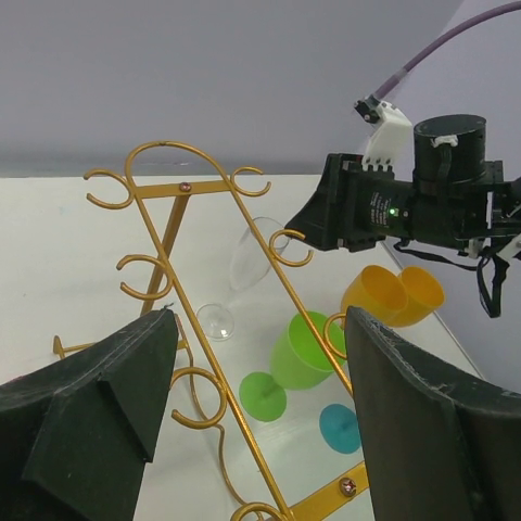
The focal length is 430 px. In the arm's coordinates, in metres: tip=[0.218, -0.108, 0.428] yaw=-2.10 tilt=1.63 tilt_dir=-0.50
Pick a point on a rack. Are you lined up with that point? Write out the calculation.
Rack: pixel (347, 485)
Spot straight below the gripper: below the image
Offset right in the image ≈ 0.096 m
Offset up in the image ≈ -0.021 m, ignoring height (the point only appears above the landing spot because of the viewpoint)
Image right, in the arm's axes = (cos(yaw), sin(yaw)) = (cos(-2.10), sin(-2.10)) = (-0.505, -0.863)
Image up, in the arm's axes = (-sin(yaw), cos(yaw)) = (0.863, -0.505)
Move = offset right × image right + offset up × image up = 0.096 × (-0.505, -0.863) + (-0.021) × (0.863, -0.505) = (-0.067, -0.072) m
Goal = tip + move = (0.218, -0.108) + (-0.067, -0.072) = (0.151, -0.180) m
Distance to move = √((-0.067)² + (-0.072)²) = 0.098 m
Lined up (within 0.02 m)? 0.098 ≥ 0.02, so no
